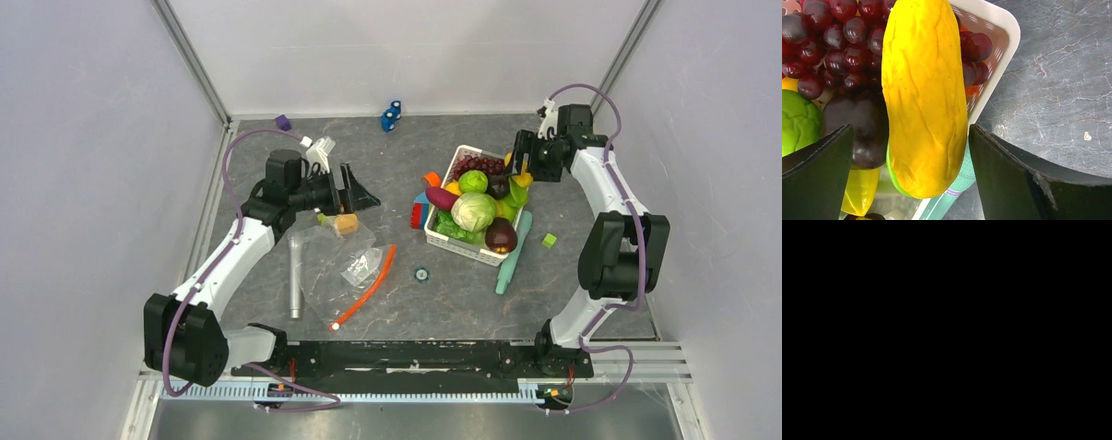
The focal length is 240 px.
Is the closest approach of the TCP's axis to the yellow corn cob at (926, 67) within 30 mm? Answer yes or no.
No

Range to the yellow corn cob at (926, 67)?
About 124 mm

